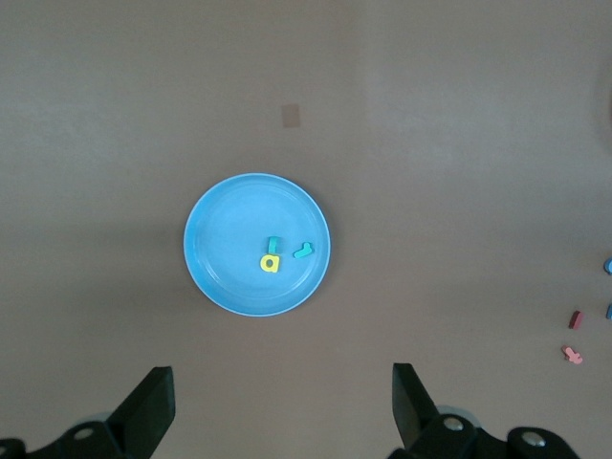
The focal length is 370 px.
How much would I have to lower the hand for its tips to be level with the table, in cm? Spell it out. thirty-six centimetres
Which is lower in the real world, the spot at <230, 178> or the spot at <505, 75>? the spot at <505, 75>
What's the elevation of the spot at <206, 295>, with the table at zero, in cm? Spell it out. two centimetres
